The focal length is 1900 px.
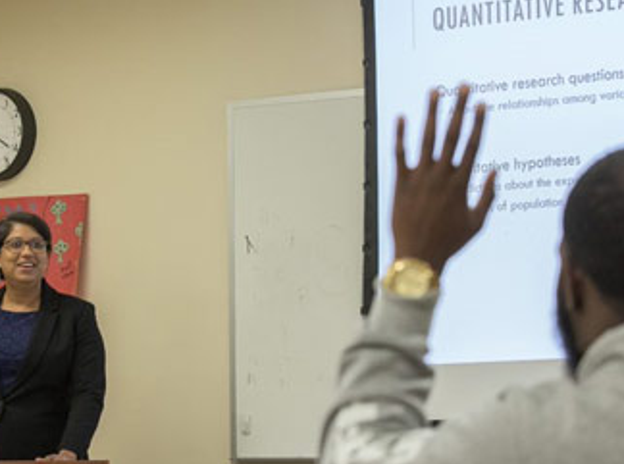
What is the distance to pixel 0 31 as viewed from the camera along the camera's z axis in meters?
7.73

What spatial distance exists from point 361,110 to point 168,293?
43.2 inches

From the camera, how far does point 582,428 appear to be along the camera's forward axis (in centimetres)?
183

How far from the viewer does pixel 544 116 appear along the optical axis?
639 cm

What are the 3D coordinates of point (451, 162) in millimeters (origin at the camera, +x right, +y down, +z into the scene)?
(152, -75, 2074)

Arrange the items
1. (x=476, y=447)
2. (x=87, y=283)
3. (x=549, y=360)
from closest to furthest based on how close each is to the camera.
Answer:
(x=476, y=447) → (x=549, y=360) → (x=87, y=283)

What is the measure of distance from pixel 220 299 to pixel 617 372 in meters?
5.30

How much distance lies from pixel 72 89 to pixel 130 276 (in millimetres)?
796

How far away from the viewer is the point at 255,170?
7.05m

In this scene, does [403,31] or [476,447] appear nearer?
[476,447]

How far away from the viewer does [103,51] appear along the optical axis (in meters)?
7.49

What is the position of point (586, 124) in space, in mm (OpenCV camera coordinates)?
(910, -357, 6322)

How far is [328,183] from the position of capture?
686cm

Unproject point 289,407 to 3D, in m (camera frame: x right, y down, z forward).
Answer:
(-0.08, 0.64, 6.91)

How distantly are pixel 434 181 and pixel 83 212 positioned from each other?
216 inches

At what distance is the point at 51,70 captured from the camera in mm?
7597

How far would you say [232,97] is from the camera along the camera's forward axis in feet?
23.5

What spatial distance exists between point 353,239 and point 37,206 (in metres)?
1.49

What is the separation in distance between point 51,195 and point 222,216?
0.82 metres

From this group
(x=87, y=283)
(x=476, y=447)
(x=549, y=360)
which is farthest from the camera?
(x=87, y=283)

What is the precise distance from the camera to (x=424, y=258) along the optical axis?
6.69 feet
